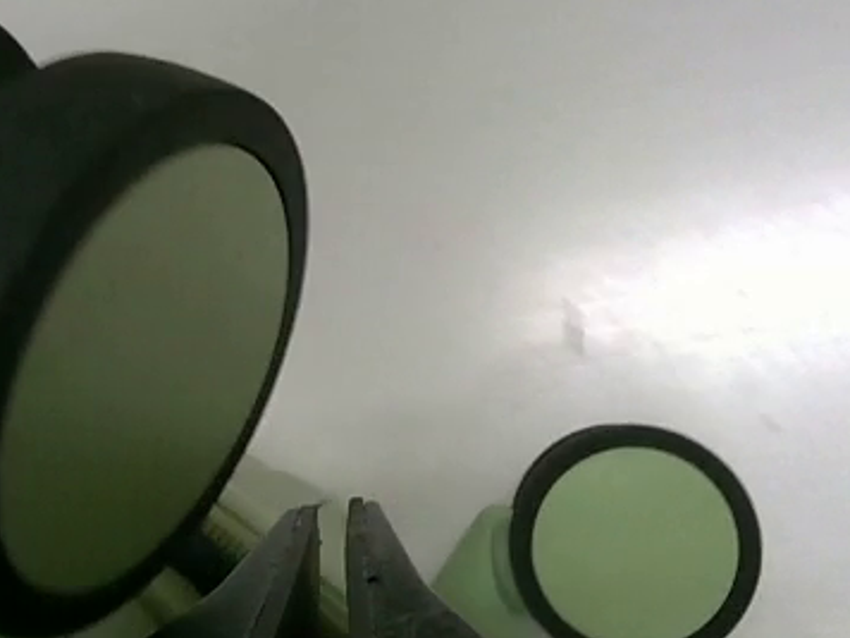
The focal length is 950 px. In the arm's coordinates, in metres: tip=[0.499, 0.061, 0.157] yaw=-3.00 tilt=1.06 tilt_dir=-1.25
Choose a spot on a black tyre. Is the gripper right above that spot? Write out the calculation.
Black tyre: pixel (56, 376)
Going straight down, the gripper lands at: (486, 534)
Gap right in the picture ≈ -0.009 m
Gap up in the picture ≈ 0.014 m
Picture right, in the arm's axes = (cos(yaw), sin(yaw)) = (cos(-3.00), sin(-3.00)) = (-0.990, -0.141)
Picture up, in the arm's axes = (-sin(yaw), cos(yaw)) = (0.141, -0.990)
Move = gap right × picture right + gap up × picture up = -0.009 × (-0.990, -0.141) + 0.014 × (0.141, -0.990) = (0.011, -0.013) m
Goal = tip + move = (0.499, 0.061) + (0.011, -0.013) = (0.510, 0.048) m
Distance to move = √(0.011² + (-0.013)²) = 0.017 m
Lined up (within 0.02 m)? 0.017 < 0.02, so yes
